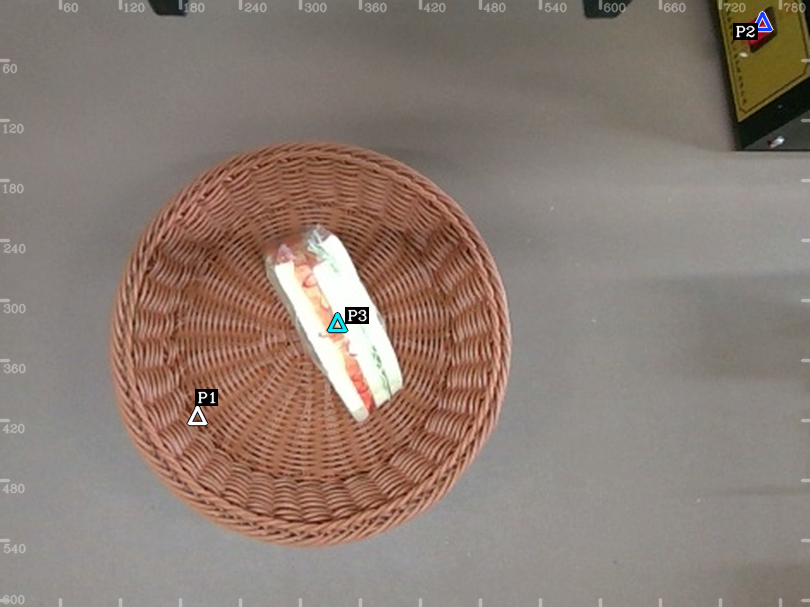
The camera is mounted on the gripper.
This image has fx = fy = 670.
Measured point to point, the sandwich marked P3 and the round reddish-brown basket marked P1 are 147mm apart.
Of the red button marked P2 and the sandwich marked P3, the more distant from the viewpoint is the red button.
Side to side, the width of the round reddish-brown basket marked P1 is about 291mm.
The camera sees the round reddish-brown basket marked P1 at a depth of 512mm.
